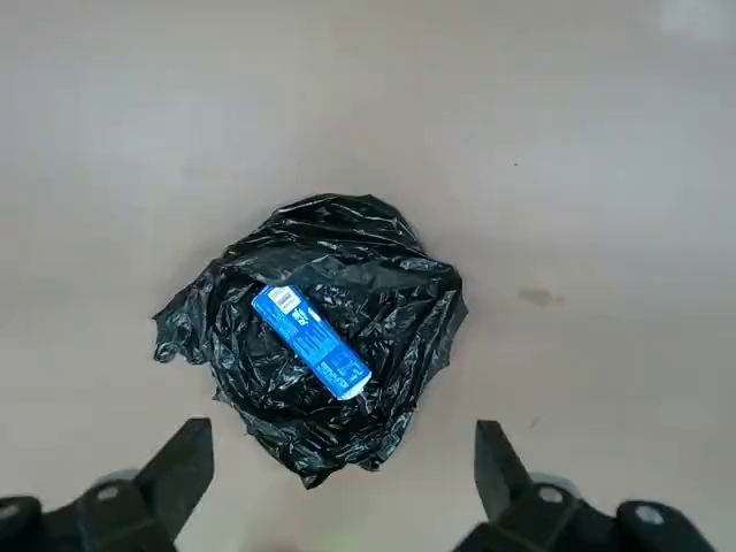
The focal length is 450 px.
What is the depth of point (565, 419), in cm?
70.8
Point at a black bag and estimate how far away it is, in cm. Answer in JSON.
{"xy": [349, 250], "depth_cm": 57.4}
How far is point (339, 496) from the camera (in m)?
0.696
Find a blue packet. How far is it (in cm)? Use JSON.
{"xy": [284, 309], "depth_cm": 55.7}
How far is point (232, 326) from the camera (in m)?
0.598
